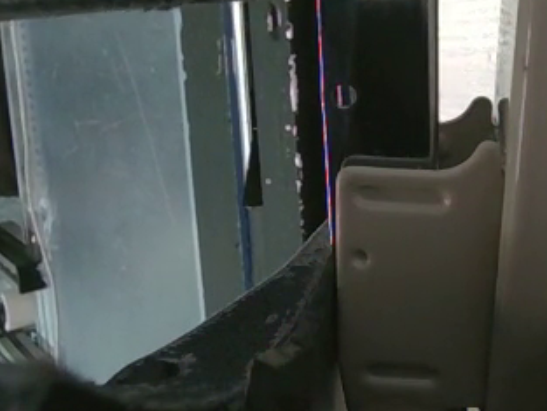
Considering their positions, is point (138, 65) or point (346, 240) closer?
point (346, 240)

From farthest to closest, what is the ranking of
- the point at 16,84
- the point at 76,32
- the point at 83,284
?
the point at 16,84, the point at 83,284, the point at 76,32

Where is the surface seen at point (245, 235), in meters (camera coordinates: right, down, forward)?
(-0.013, 0.016, 0.438)

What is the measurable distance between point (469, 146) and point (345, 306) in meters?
0.027

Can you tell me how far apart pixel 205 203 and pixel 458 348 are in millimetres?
383

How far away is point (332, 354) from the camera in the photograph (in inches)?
4.05

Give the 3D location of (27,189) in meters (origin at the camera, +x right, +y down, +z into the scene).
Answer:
(-0.240, -0.019, 0.838)

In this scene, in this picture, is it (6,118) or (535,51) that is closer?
(535,51)

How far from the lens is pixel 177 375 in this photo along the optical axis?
0.255ft

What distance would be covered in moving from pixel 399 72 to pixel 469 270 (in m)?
0.027

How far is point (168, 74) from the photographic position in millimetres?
491

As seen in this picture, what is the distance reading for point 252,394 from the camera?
0.067 metres

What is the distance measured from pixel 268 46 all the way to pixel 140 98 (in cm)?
17.5

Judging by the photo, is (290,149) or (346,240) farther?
(290,149)

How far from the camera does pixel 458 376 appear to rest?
0.098m

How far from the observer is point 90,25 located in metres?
0.601

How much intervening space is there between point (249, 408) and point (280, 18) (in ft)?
1.063

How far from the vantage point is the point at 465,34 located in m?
0.264

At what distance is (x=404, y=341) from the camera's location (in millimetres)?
100

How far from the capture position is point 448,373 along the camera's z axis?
0.099 m

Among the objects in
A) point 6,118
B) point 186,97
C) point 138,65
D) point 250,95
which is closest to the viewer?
point 250,95

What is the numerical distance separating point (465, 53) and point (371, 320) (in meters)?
0.188

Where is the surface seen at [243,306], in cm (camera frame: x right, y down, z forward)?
(-0.3, 1.3, 10.0)
